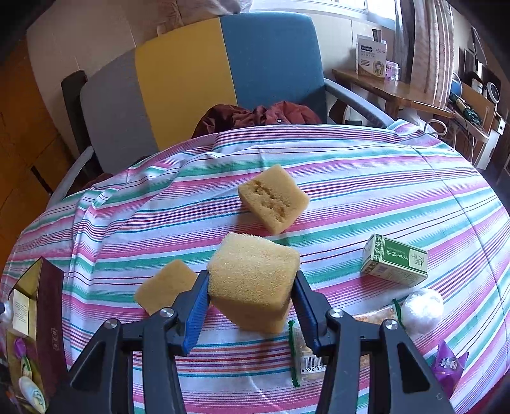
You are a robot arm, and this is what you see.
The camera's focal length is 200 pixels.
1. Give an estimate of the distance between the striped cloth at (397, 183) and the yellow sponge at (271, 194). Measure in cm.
21.0 cm
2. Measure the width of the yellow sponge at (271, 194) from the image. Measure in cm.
6.9 cm
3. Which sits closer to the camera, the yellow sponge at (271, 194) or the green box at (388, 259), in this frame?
the green box
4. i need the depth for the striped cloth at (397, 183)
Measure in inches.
9.4 in
